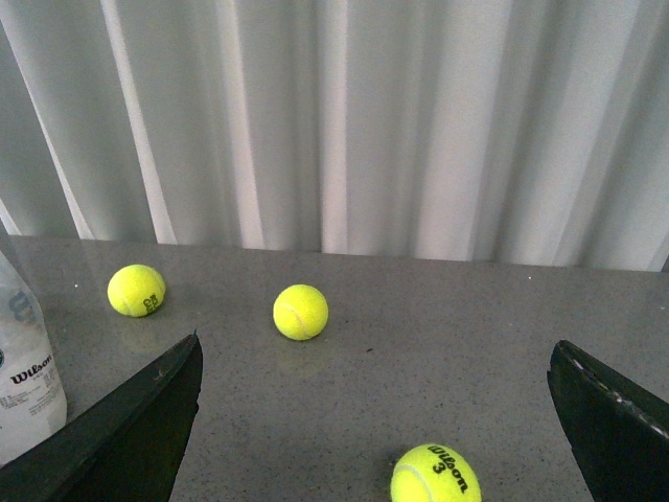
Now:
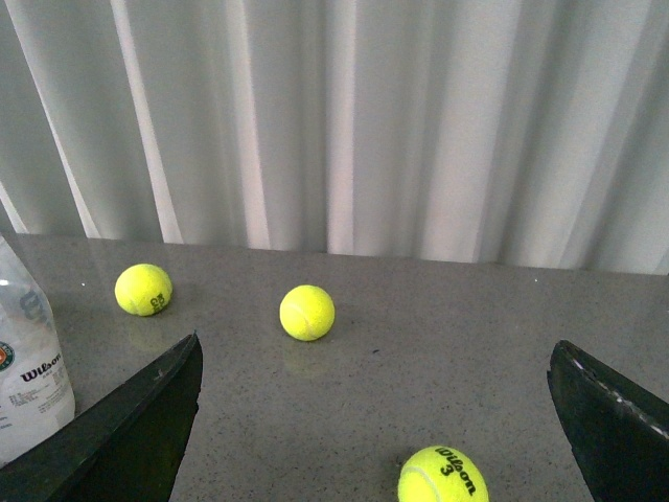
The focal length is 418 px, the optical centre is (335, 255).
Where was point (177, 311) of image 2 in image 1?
[170, 311]
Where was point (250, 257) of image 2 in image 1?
[244, 257]
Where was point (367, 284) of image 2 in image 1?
[361, 283]
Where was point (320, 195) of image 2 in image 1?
[314, 194]
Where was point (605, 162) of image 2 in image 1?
[598, 159]
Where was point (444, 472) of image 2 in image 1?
[436, 470]
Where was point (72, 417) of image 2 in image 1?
[65, 419]
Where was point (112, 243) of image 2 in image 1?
[105, 244]
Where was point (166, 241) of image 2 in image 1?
[160, 241]
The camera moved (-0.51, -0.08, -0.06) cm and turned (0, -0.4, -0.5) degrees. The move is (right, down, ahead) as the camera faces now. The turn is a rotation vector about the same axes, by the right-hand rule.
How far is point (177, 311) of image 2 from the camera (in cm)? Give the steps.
In image 1: (170, 311)
Lens distortion: small
Corrected for the turn = (170, 311) rotated by (0, 0.4, 0.5) degrees = (173, 309)
Shift in x = 173 − 177 = -4 px, too small to triangulate
Estimated depth ≈ 57.6 cm
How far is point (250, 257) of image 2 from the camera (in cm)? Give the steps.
In image 1: (244, 257)
Lens distortion: small
Corrected for the turn = (244, 257) rotated by (0, 0.4, 0.5) degrees = (247, 256)
Shift in x = 247 − 250 = -3 px, too small to triangulate
Estimated depth ≈ 70.8 cm
